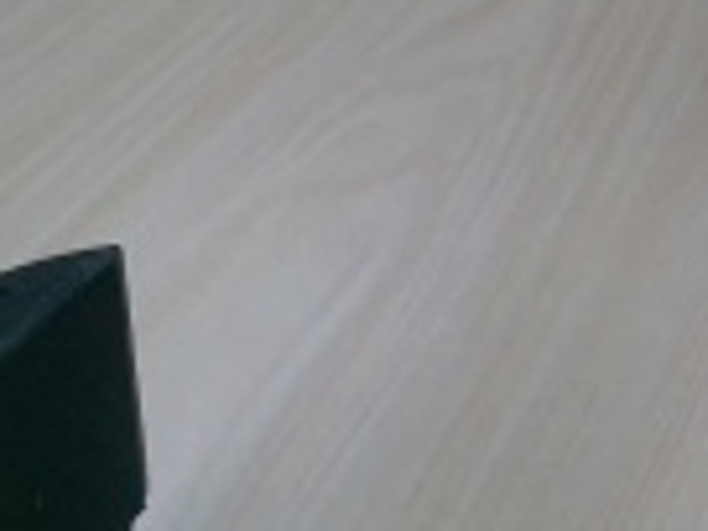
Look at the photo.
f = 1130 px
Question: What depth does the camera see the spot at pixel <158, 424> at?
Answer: 21.3cm

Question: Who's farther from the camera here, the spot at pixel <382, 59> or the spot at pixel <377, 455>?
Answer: The spot at pixel <382, 59>

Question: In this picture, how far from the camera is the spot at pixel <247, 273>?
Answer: 23.7cm

